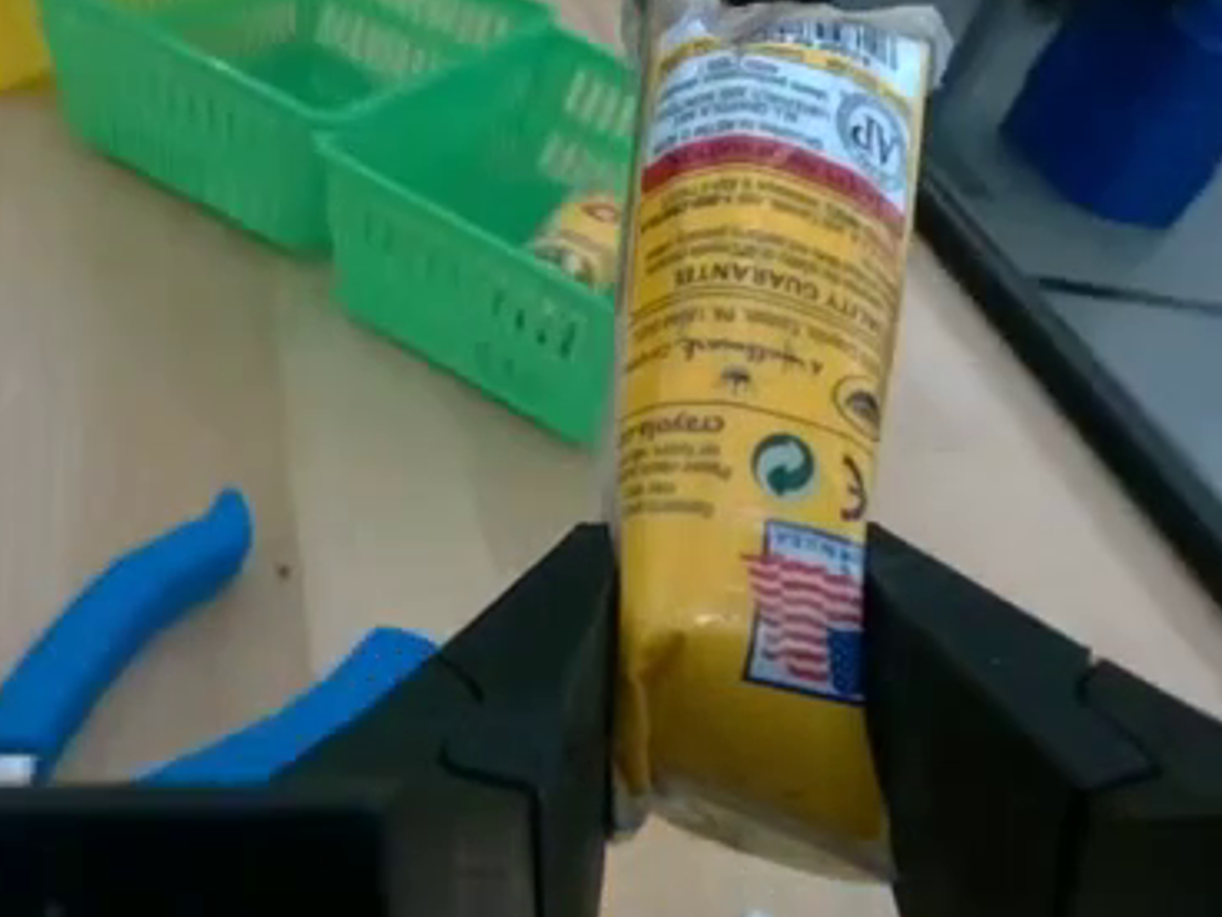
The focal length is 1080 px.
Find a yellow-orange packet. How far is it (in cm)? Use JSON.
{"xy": [762, 426], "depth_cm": 9.3}
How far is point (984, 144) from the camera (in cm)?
327.1
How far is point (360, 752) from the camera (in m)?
0.06
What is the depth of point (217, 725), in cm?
21.5
